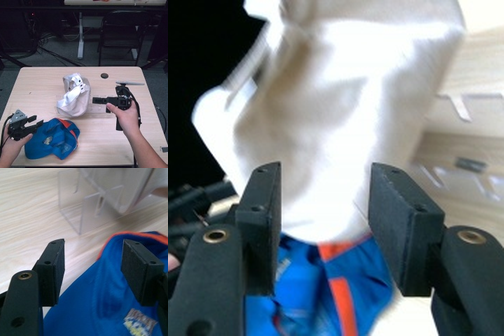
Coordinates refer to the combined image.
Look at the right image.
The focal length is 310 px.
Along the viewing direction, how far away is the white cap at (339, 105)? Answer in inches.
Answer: 6.7 inches.
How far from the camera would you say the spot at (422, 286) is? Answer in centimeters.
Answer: 7.9 centimeters.
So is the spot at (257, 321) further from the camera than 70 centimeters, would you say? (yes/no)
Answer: No.
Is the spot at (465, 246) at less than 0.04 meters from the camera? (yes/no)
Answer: No.
